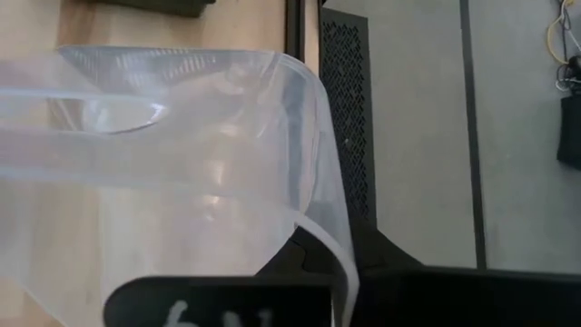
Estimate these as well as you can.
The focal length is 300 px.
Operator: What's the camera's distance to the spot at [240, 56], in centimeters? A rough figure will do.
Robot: The spot at [240, 56] sits about 30 centimeters away.
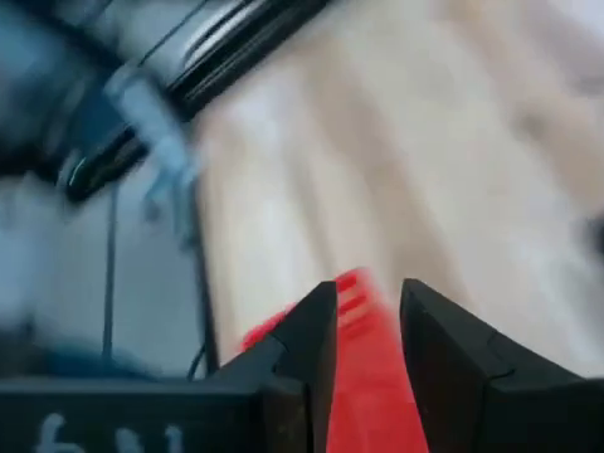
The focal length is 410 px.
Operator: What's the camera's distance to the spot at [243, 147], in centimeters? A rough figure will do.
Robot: The spot at [243, 147] sits about 48 centimeters away.
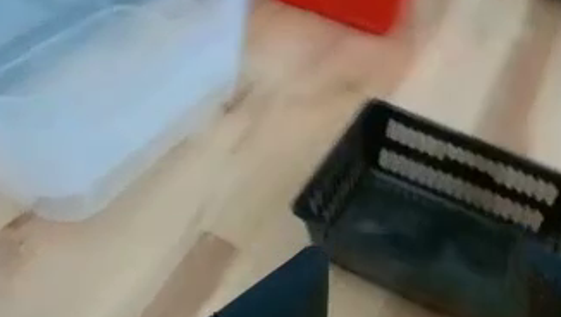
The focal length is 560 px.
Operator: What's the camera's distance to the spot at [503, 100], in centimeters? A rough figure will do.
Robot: The spot at [503, 100] sits about 46 centimeters away.
